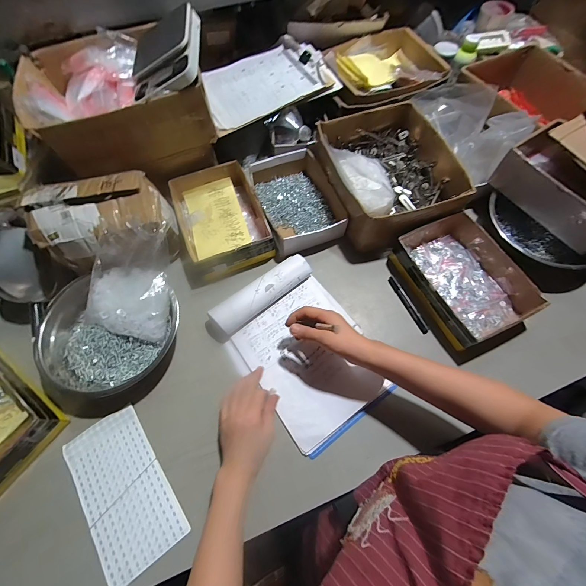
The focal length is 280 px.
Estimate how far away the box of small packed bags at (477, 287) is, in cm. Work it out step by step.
Edges: (427, 224), (505, 340)
Physical size across the view ≈ 29.6 cm
Size in pixels = √((505 - 427)² + (340 - 224)²) = 140 px
Distance = focal length × physical size / size in pixels = 280 × 29.6 / 140 = 59.2 cm
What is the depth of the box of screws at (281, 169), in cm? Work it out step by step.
Edges: (281, 154), (317, 246)
Physical size across the view ≈ 24.1 cm
Size in pixels = √((317 - 281)² + (246 - 154)²) = 99 px
Distance = focal length × physical size / size in pixels = 280 × 24.1 / 99 = 68.2 cm
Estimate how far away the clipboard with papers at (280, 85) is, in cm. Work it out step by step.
Edges: (206, 103), (322, 57)
Physical size across the view ≈ 32.3 cm
Size in pixels = √((322 - 206)² + (103 - 57)²) = 125 px
Distance = focal length × physical size / size in pixels = 280 × 32.3 / 125 = 72.4 cm
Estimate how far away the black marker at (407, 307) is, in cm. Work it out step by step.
Edges: (389, 277), (427, 333)
Physical size across the view ≈ 14.2 cm
Size in pixels = √((427 - 389)² + (333 - 277)²) = 68 px
Distance = focal length × physical size / size in pixels = 280 × 14.2 / 68 = 58.5 cm
